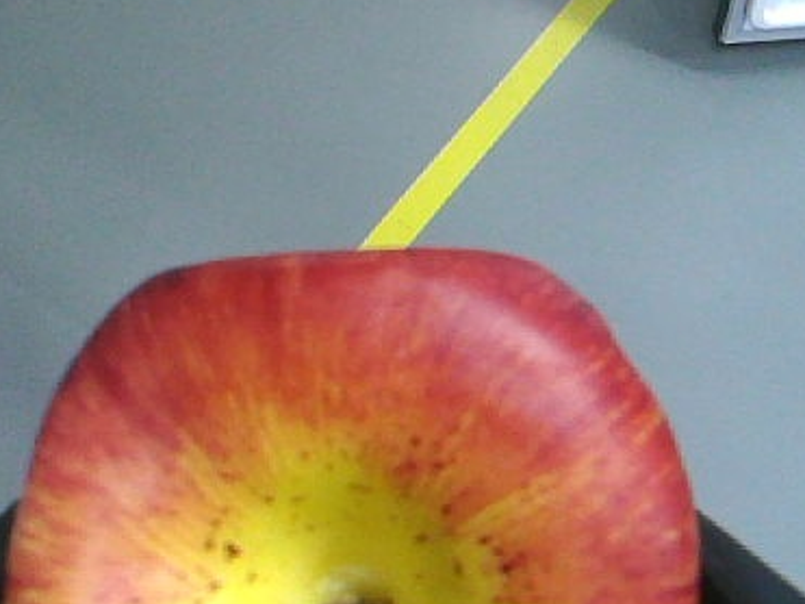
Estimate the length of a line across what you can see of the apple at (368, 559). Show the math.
True span ~ 6.5 cm
Edge pixels: (9, 559), (697, 559)
Apparent span = 697 - 9 = 688 px
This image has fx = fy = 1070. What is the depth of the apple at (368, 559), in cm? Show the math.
Depth = focal length * true span / apparent span = 1070 * 6.5 / 688 = 10.1 cm
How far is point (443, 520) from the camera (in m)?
0.105
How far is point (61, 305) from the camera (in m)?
1.384
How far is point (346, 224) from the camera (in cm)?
141.2
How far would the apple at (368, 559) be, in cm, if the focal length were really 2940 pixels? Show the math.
Depth = focal length * true span / apparent span = 2940 * 6.5 / 688 = 27.8 cm
